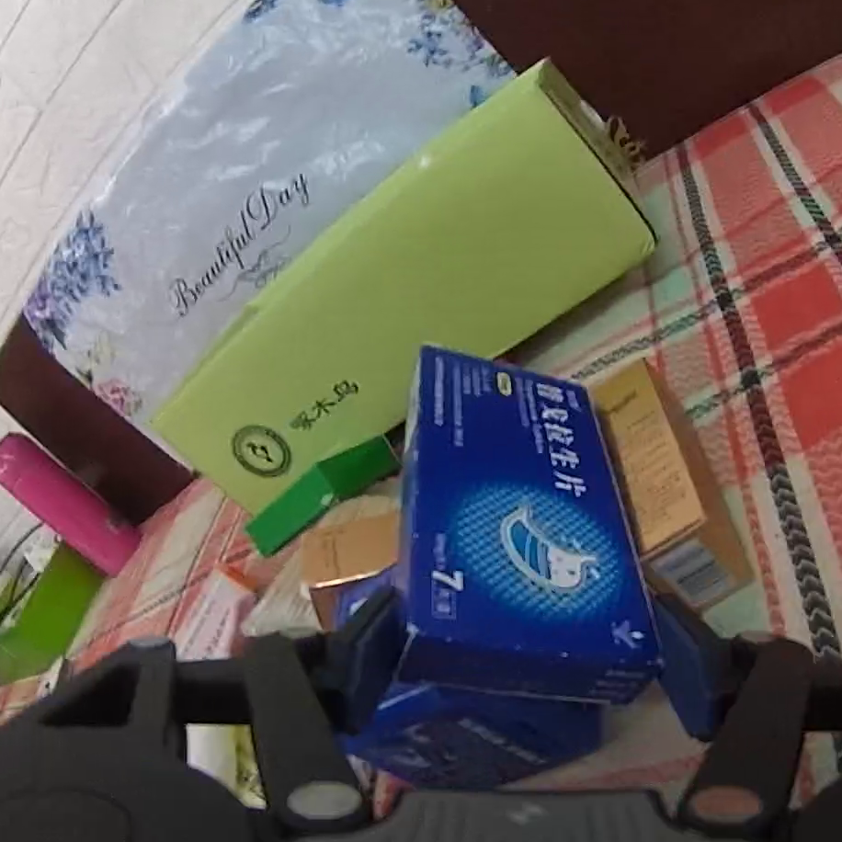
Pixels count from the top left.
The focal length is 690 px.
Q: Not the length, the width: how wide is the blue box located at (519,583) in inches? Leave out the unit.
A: 2.0
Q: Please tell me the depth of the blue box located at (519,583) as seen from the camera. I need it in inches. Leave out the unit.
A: 5.1
